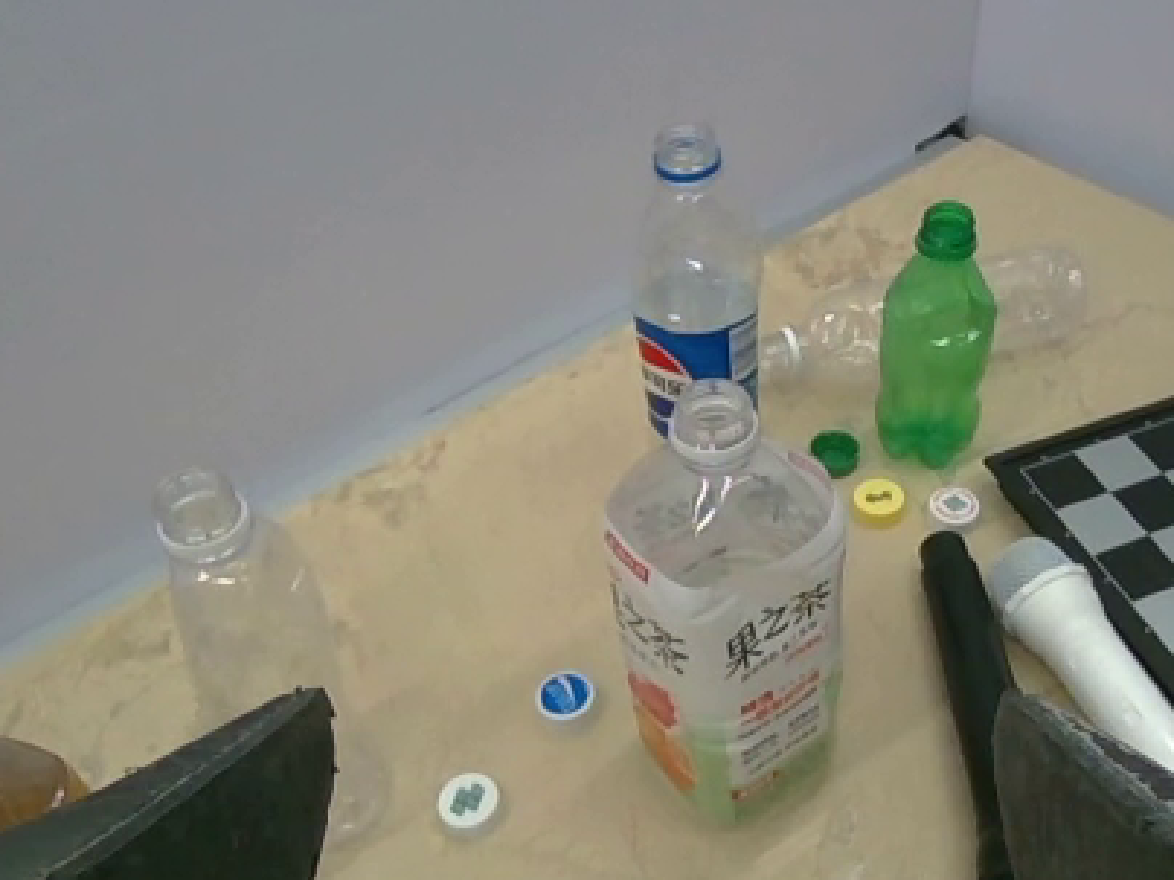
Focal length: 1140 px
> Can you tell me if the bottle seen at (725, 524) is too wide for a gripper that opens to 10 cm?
no
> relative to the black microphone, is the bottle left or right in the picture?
left
